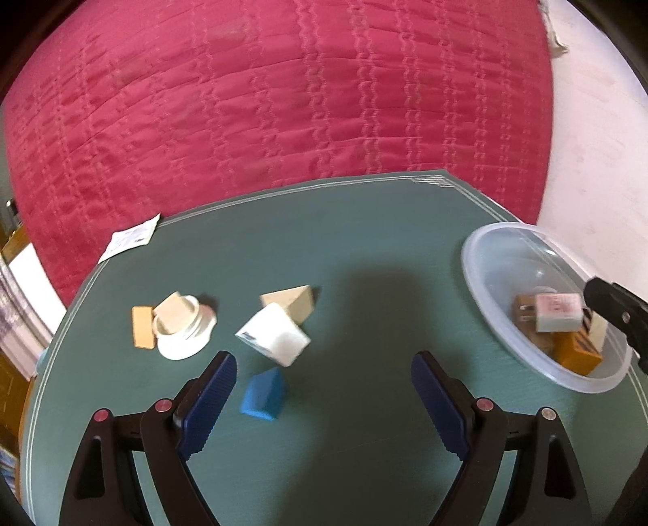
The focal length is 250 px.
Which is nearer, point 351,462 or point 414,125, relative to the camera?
point 351,462

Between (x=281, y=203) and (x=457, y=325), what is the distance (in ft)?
1.08

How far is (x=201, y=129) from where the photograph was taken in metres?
0.37

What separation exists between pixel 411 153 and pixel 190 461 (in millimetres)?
609

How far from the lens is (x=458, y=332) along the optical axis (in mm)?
183

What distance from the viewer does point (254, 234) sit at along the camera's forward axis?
1.095 ft

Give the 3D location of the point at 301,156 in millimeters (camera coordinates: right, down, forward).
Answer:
(-49, -252, 444)

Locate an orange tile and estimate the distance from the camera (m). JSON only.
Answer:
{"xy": [143, 327], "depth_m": 0.197}

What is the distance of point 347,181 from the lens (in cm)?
45.4

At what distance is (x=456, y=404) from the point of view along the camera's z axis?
0.230ft

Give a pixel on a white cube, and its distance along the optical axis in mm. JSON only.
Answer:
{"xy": [276, 334], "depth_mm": 180}

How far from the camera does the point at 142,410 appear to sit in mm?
148

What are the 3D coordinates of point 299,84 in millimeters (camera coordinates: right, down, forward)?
(-49, -371, 352)

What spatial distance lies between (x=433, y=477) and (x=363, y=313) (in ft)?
0.47

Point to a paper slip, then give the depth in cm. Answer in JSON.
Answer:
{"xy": [132, 239], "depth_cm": 38.4}

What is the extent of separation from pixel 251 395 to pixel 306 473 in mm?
60

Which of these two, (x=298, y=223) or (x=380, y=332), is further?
(x=298, y=223)

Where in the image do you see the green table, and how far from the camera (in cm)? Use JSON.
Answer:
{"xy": [365, 251], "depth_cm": 27.8}

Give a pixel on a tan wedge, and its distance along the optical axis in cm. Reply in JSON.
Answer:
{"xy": [294, 302], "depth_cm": 18.9}

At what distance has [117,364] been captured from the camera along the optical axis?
18.2 cm

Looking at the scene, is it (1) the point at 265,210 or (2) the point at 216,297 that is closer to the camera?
(2) the point at 216,297

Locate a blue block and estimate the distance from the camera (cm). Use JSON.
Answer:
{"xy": [263, 395], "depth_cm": 13.9}

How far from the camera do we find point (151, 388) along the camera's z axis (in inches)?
6.47
